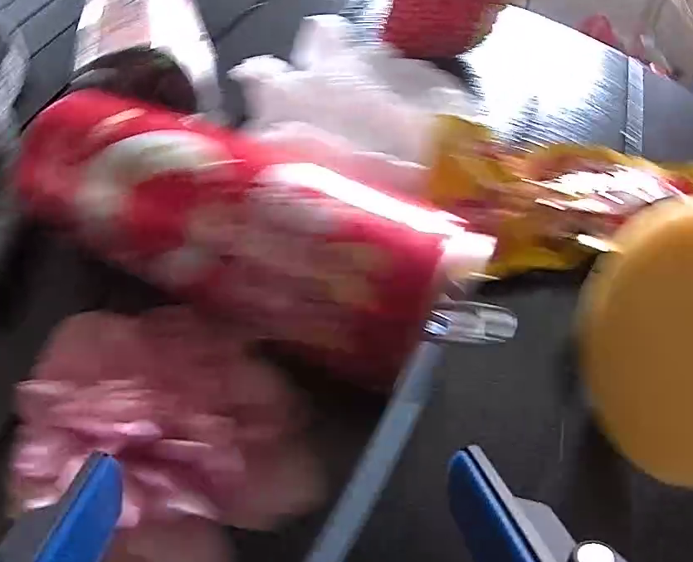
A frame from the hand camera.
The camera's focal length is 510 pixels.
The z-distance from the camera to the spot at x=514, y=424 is 16 cm.
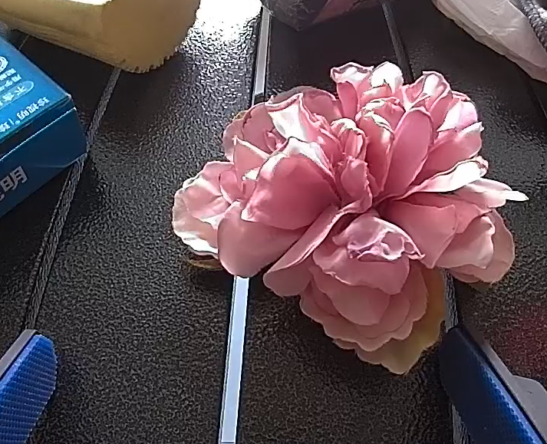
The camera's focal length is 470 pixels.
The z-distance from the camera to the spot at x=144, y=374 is 11 cm.
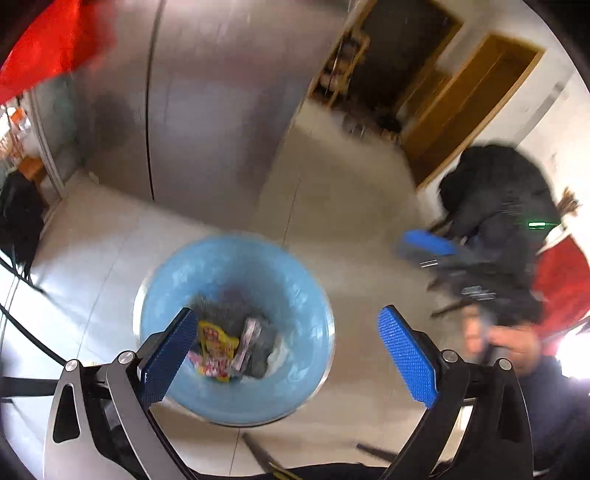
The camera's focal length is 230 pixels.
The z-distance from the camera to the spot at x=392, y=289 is 104 cm.
